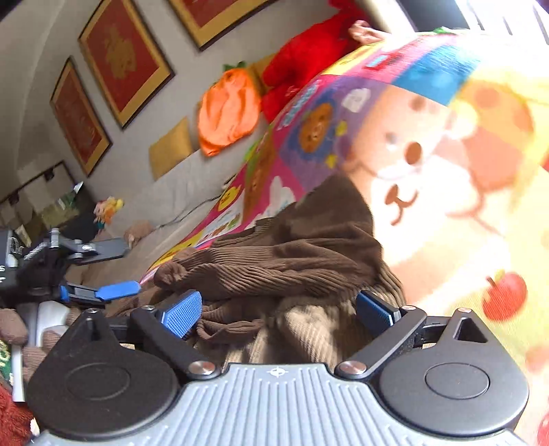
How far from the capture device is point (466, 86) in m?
0.14

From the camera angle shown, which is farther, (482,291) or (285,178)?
(285,178)

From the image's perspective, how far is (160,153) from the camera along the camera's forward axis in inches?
57.23

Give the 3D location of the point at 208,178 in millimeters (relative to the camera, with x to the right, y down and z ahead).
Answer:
(-342, -265, 1207)

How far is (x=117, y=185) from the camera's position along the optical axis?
1839 millimetres

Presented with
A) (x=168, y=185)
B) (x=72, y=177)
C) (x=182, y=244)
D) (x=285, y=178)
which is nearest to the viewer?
(x=285, y=178)

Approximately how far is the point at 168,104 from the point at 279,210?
133.2 centimetres

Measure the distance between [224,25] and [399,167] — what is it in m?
1.31

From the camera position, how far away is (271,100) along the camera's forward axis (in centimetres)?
91.5

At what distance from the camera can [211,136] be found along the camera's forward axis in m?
1.08

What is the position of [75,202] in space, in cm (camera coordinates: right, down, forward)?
(-213.9, -32.6, 207.6)

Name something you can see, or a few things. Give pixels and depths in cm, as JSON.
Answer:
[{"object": "red plush cushion", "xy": [302, 65], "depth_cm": 70.4}, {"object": "orange pumpkin-shaped cushion", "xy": [228, 109], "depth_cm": 104.8}]

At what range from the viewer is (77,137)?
5.617 ft

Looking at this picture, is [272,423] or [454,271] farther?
[454,271]

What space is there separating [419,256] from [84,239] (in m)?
2.50

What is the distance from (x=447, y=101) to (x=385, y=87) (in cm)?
9.8

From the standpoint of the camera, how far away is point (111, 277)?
1178 millimetres

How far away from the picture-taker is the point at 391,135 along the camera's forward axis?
0.22 m
